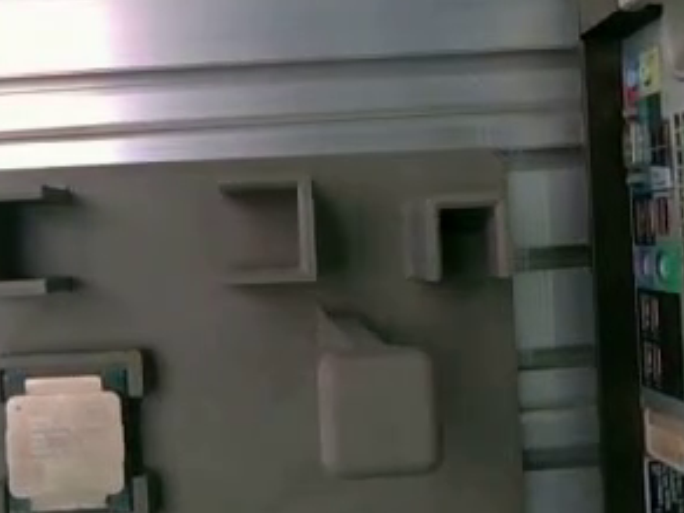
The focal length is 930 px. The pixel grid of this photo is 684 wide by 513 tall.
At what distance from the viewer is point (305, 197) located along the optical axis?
1.056ft

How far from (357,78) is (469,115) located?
4.7 cm

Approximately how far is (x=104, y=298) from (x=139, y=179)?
48 millimetres

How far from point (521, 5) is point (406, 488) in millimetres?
196

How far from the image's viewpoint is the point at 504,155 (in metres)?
0.37

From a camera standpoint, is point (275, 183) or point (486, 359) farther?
point (486, 359)

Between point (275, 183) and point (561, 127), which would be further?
point (561, 127)

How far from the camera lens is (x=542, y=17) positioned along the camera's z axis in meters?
0.37

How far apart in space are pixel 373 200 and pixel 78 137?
119mm

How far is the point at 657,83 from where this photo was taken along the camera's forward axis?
0.33 metres

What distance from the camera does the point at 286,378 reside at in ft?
1.19

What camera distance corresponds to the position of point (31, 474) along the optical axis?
0.34 m

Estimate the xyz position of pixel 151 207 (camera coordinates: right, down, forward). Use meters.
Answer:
(-0.074, -0.019, 0.357)

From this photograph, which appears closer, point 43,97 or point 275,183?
point 275,183

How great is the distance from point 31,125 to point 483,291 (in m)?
0.19

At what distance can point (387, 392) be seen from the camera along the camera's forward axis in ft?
0.73

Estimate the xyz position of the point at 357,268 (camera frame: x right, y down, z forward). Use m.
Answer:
(0.006, 0.004, 0.363)

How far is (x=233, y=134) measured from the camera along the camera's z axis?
1.196 feet

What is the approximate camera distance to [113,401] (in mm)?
342

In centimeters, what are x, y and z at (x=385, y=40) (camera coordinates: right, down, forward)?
(1.7, -8.6, 36.7)

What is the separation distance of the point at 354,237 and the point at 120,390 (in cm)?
10.6
